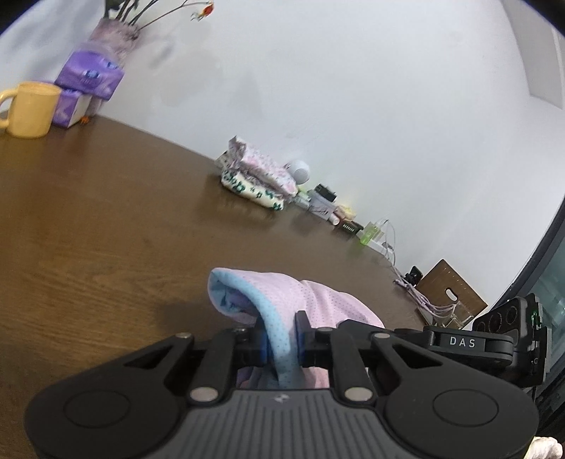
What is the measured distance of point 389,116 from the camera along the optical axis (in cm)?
85.8

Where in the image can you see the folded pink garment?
(282, 300)

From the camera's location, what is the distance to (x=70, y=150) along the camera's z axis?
0.940 ft

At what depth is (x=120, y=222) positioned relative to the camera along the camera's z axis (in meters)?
0.252

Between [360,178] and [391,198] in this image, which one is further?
[391,198]

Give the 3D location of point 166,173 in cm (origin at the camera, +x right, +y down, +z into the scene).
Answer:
(-21.5, -15.2, 43.6)

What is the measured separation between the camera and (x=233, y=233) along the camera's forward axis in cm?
40.4

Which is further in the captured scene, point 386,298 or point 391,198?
point 391,198

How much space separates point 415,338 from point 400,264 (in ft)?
4.947

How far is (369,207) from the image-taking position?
3.671ft

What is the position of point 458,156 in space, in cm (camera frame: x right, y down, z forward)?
(98.2, -55.3, 115.1)

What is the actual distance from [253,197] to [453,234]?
4.995 ft

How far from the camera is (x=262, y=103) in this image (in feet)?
2.233

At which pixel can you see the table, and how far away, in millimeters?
[105,230], 227 millimeters

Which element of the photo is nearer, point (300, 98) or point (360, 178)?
point (300, 98)

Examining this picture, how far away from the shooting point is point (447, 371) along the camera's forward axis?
0.060 meters

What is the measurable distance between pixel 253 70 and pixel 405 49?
0.611 metres

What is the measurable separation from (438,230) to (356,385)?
69.19 inches

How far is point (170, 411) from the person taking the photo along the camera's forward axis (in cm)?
5.1
